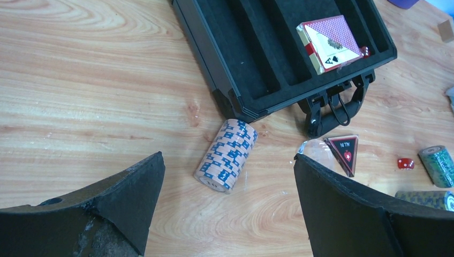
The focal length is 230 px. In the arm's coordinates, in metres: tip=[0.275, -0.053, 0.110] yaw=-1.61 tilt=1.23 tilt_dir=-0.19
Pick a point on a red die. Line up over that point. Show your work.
Red die: at (406, 163)
Spot straight below the gripper: (194, 172)
Gap right in the image ≈ 0.368 m
Gap up in the image ≈ 0.040 m
Image right, in the arm's axes = (cos(yaw), sin(yaw)) = (cos(-1.61), sin(-1.61)) = (-0.039, -0.999)
Image up, in the arm's axes = (-sin(yaw), cos(yaw)) = (0.999, -0.039)
Move = gap right × image right + gap up × image up = 0.368 × (-0.039, -0.999) + 0.040 × (0.999, -0.039) = (0.026, -0.369) m
New position = tip + move = (0.275, -0.053) + (0.026, -0.369) = (0.301, -0.422) m
Distance to move = √(0.026² + (-0.369)²) = 0.370 m
Already lined up (within 0.02 m)? 0.370 ≥ 0.02, so no
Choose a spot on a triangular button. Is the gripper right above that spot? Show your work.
Triangular button: at (342, 144)
Spot straight below the gripper: (194, 172)
Gap right in the image ≈ 0.223 m
Gap up in the image ≈ 0.057 m
Image right, in the arm's axes = (cos(yaw), sin(yaw)) = (cos(-1.61), sin(-1.61)) = (-0.039, -0.999)
Image up, in the arm's axes = (-sin(yaw), cos(yaw)) = (0.999, -0.039)
Move = gap right × image right + gap up × image up = 0.223 × (-0.039, -0.999) + 0.057 × (0.999, -0.039) = (0.048, -0.225) m
New position = tip + move = (0.275, -0.053) + (0.048, -0.225) = (0.323, -0.278) m
Distance to move = √(0.048² + (-0.225)²) = 0.230 m
Lined up (within 0.02 m)? 0.230 ≥ 0.02, so no
